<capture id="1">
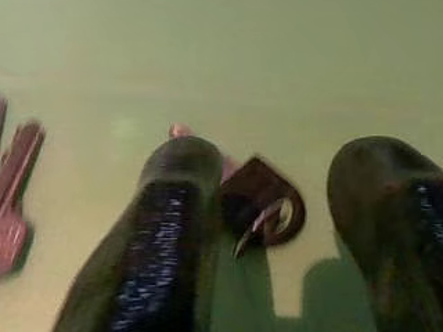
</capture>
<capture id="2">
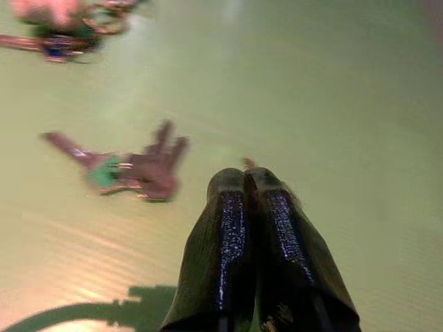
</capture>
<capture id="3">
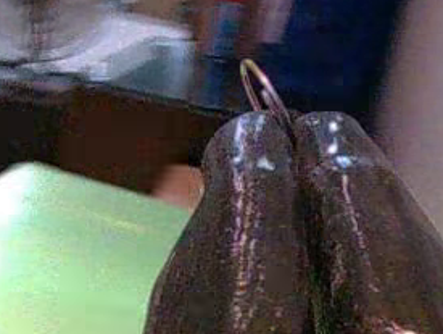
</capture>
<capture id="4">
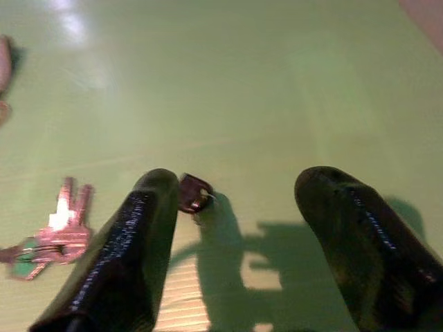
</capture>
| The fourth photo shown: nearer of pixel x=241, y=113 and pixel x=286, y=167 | pixel x=286, y=167 |
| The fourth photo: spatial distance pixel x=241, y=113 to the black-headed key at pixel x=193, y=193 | 6.3 cm |
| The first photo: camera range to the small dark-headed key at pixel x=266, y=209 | 14.0 cm |
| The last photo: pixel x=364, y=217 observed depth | 6.7 cm |
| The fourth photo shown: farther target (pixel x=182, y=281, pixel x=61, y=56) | pixel x=61, y=56 |
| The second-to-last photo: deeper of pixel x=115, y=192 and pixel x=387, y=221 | pixel x=115, y=192 |
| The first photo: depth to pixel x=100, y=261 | 7.0 cm |
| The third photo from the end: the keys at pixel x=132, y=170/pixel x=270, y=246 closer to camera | pixel x=270, y=246 |
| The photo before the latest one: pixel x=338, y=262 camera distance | 6.6 cm |
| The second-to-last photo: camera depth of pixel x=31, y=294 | 53.4 cm |
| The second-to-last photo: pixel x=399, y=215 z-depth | 7.0 cm |
